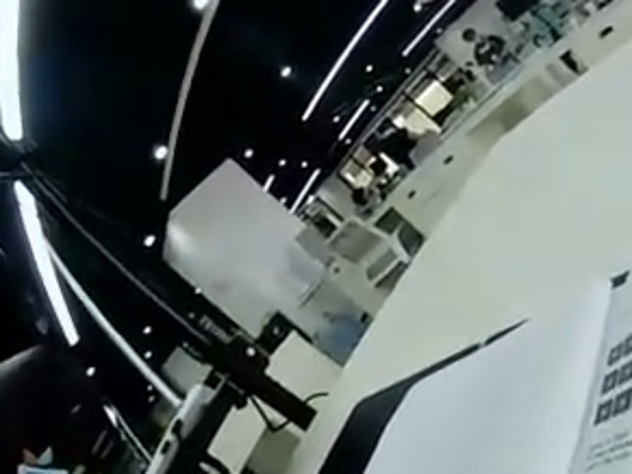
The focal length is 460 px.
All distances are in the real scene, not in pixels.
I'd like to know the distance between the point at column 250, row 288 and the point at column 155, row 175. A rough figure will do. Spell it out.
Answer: One hundred fifty-four centimetres.
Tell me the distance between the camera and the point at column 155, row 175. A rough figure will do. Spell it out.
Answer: Four hundred forty-nine centimetres.
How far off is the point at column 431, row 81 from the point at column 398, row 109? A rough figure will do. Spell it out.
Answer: Fifty-four centimetres.
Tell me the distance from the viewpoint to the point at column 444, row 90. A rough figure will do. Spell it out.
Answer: Five hundred forty-three centimetres.
